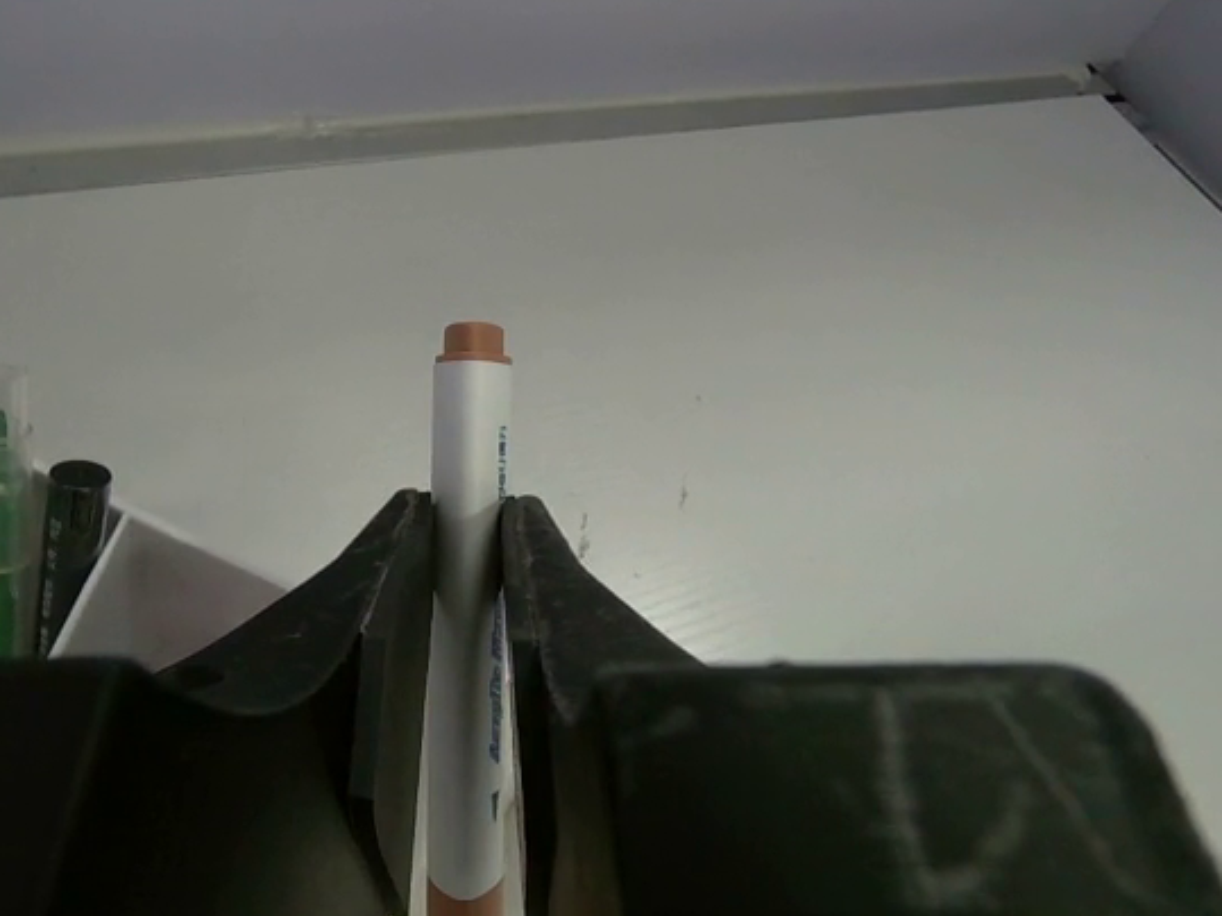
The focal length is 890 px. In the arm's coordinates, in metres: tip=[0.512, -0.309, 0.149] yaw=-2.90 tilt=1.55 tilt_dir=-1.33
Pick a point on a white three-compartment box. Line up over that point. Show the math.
White three-compartment box: pixel (157, 599)
Going straight down, the gripper lands at: (467, 510)
Offset right in the picture ≈ -0.053 m
Offset up in the picture ≈ -0.005 m
Picture right, in the arm's axes = (cos(yaw), sin(yaw)) = (cos(-2.90), sin(-2.90)) = (-0.971, -0.239)
Picture up, in the arm's axes = (-sin(yaw), cos(yaw)) = (0.239, -0.971)
Move = offset right * picture right + offset up * picture up = -0.053 * (-0.971, -0.239) + (-0.005) * (0.239, -0.971) = (0.050, 0.018) m
New position = tip + move = (0.512, -0.309) + (0.050, 0.018) = (0.562, -0.291) m
Length of the move = sqrt(0.050^2 + 0.018^2) = 0.053 m
Lined up before moving (within 0.02 m)? 0.053 >= 0.02, so no
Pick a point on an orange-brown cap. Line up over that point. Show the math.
Orange-brown cap: pixel (468, 338)
Going straight down, the gripper lands at: (467, 510)
Offset right in the picture ≈ -0.004 m
Offset up in the picture ≈ 0.021 m
Picture right, in the arm's axes = (cos(yaw), sin(yaw)) = (cos(-2.90), sin(-2.90)) = (-0.971, -0.239)
Picture up, in the arm's axes = (-sin(yaw), cos(yaw)) = (0.239, -0.971)
Move = offset right * picture right + offset up * picture up = -0.004 * (-0.971, -0.239) + 0.021 * (0.239, -0.971) = (0.009, -0.019) m
New position = tip + move = (0.512, -0.309) + (0.009, -0.019) = (0.521, -0.328) m
Length of the move = sqrt(0.009^2 + (-0.019)^2) = 0.021 m
Lined up before moving (within 0.02 m)? 0.021 >= 0.02, so no
